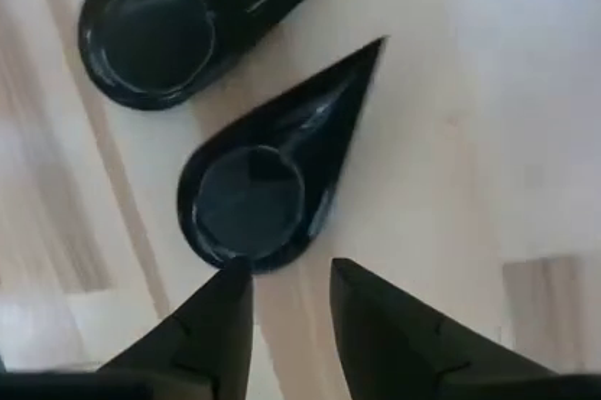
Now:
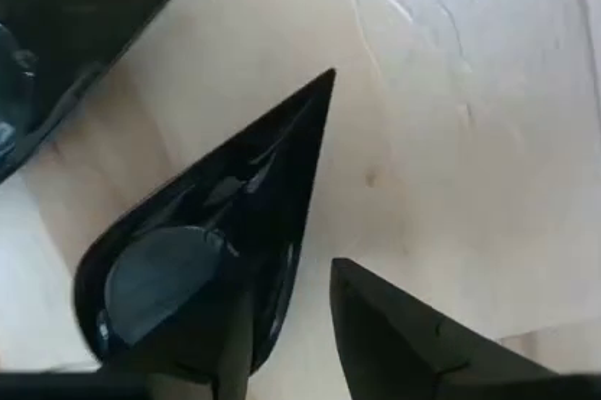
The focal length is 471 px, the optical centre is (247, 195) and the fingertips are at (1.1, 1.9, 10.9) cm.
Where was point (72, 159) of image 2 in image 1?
[231, 91]
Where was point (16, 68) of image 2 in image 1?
[205, 24]
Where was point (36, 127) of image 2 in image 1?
[210, 68]
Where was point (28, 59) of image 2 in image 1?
[212, 18]
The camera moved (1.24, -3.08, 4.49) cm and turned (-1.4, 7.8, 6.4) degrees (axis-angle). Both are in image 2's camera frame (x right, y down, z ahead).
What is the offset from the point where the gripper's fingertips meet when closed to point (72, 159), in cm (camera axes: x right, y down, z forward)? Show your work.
Same point in image 1: (231, 91)
Lens distortion: small
With the camera's turn undone = (231, 91) rotated by (1.4, -7.8, -6.4) degrees = (153, 83)
Disparity in x = 153 - 72 = 81 px
Pixels from centre = 153 - 247 = -94 px
Depth = (focal length × move right - pixels from centre × move ahead) / disparity = (471 × 1.24 - (-94) × 4.49) / 81 = (584.04 - (-422.06)) / 81 = 1006.1 / 81 = 12.4 cm
Right of the camera = (x - centre x) × depth / focal length = (72 - 247) × 12.4 / 471 = -4.6 cm
Down from the camera = (y - centre y) × depth / focal length = (159 - 195) × 12.4 / 471 = -0.9 cm
Offset = (right, down, depth) - fingertips = (-4.6, -0.9, 12.4) - (1.1, 1.9, 10.9) = (-5.7, -2.8, 1.5) cm
Between the fingers? no
